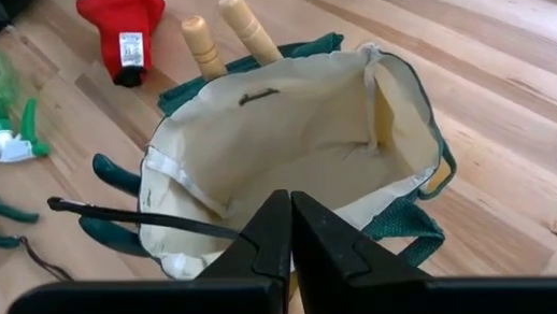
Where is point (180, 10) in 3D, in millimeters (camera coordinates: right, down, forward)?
(-137, -204, 469)

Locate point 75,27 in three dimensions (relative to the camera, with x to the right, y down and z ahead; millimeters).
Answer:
(-311, -199, 508)

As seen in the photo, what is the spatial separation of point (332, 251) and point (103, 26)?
438 millimetres

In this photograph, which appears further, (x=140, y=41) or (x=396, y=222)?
(x=140, y=41)

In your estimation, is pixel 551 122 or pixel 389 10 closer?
pixel 551 122

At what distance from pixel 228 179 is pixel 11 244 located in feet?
0.92

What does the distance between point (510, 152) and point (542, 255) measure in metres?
0.09

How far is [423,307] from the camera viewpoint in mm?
38

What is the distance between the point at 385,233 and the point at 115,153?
336mm

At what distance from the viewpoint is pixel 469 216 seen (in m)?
0.31

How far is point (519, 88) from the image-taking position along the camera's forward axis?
1.093ft

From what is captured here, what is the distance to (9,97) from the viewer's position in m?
0.46

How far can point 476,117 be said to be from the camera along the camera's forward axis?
1.091 feet

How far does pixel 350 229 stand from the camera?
0.257 feet

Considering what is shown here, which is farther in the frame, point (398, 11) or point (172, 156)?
point (398, 11)

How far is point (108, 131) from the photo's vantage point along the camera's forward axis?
1.393ft

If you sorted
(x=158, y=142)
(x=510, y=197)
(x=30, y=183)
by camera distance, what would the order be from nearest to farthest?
(x=158, y=142) → (x=510, y=197) → (x=30, y=183)

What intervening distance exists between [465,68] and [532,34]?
72mm

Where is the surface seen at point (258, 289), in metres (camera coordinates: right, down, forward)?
(-0.002, 0.013, 0.035)

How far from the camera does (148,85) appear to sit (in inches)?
17.13

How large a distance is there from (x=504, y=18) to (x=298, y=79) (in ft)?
0.85

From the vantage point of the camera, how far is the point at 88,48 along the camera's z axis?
0.48 metres

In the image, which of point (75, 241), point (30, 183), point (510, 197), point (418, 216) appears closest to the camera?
point (418, 216)
